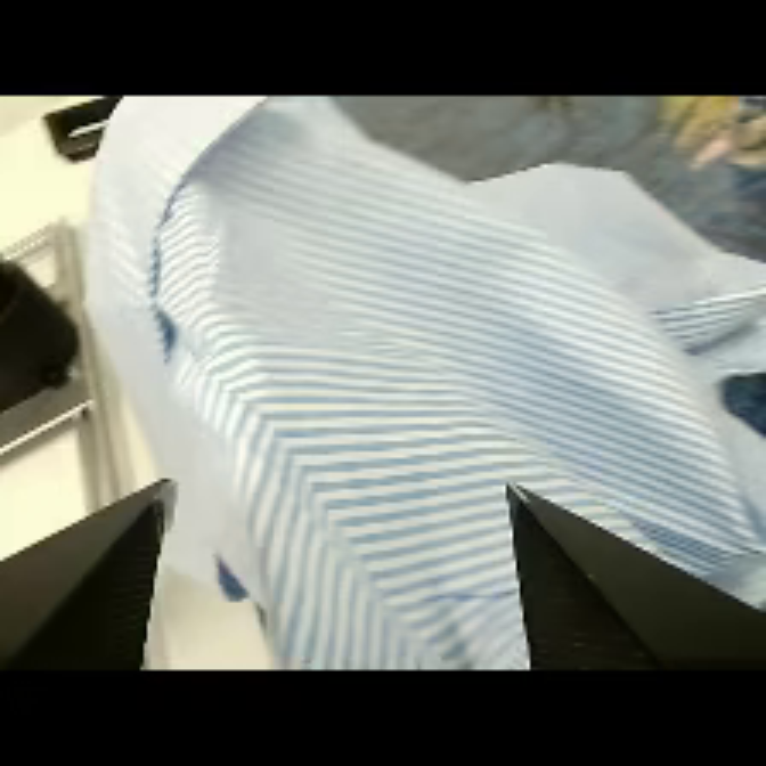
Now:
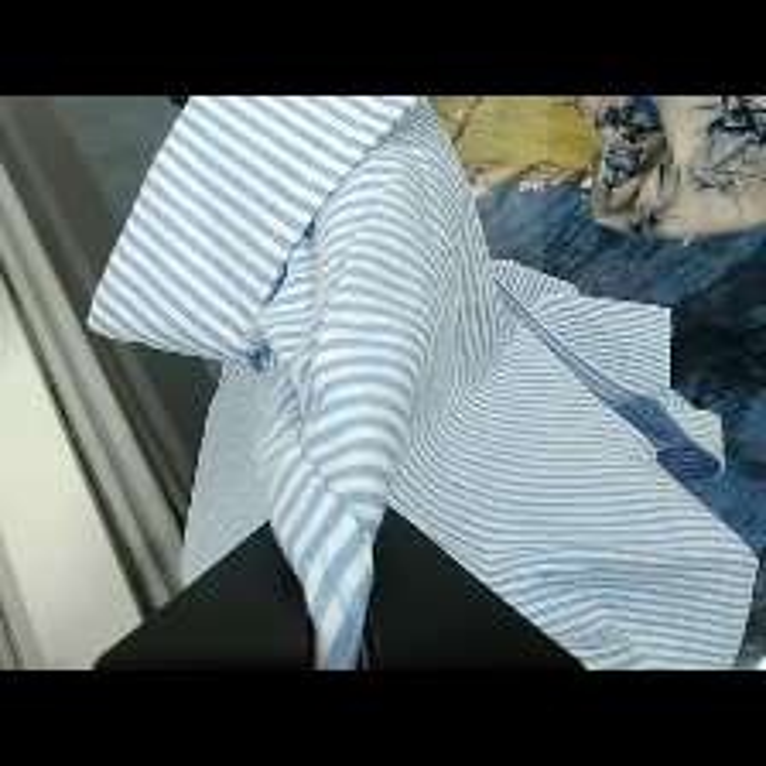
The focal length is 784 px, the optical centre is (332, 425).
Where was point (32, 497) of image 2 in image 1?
[137, 445]
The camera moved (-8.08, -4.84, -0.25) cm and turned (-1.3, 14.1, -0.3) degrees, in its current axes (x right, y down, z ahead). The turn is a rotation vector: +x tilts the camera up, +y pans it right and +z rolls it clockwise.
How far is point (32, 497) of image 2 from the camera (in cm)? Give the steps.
In image 1: (137, 445)
Lens distortion: small
Corrected for the turn = (137, 445) rotated by (1.3, -14.1, 0.3) degrees = (-86, 427)
Disparity in x = -86 - 32 = -118 px
Pixels from centre = -86 - 332 = -418 px
Depth = (focal length * move right - pixels from centre * move ahead) / disparity = (784 * (-8.08) - (-418) * (-0.25)) / (-118) = (-6334.72 - 104.5) / (-118) = -6439.22 / (-118) = 54.6 cm
